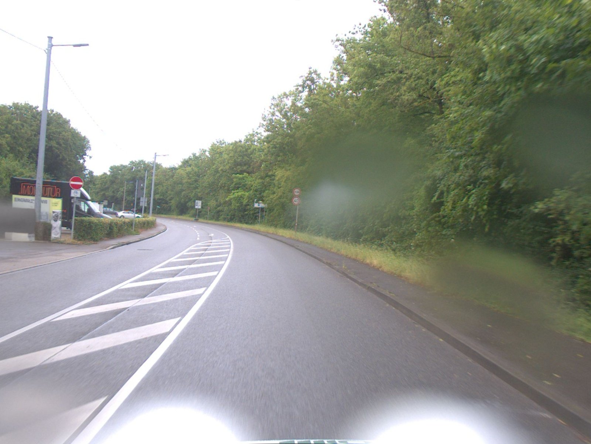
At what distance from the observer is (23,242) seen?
27.1 metres

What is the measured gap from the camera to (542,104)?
10013 millimetres

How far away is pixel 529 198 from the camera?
12.5 m

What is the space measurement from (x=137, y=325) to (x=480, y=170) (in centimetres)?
942

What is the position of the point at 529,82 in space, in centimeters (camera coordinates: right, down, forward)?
(410, -232, 1043)

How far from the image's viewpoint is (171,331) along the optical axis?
815 cm

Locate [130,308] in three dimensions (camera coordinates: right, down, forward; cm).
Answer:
(-278, 139, 1008)

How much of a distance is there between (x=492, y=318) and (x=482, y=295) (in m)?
2.37

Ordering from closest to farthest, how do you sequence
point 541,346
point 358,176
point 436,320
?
1. point 541,346
2. point 436,320
3. point 358,176

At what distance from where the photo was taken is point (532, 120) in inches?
392

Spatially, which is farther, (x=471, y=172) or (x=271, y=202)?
(x=271, y=202)

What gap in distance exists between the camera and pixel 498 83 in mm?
10372

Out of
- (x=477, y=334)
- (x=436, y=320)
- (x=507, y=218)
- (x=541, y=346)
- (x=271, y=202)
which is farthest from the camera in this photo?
(x=271, y=202)

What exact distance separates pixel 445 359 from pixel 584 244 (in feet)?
17.8

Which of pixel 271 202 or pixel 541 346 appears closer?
pixel 541 346

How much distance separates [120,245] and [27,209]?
14.7 ft

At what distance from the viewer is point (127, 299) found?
1133 centimetres

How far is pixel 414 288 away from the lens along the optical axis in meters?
13.0

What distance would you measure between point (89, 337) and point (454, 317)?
5186 mm

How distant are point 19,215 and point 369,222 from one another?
52.9ft

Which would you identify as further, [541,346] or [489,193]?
[489,193]

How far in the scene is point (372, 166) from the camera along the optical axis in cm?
3182

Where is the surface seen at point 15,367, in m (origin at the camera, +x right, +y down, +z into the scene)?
(-2.84, 1.41, 6.05)
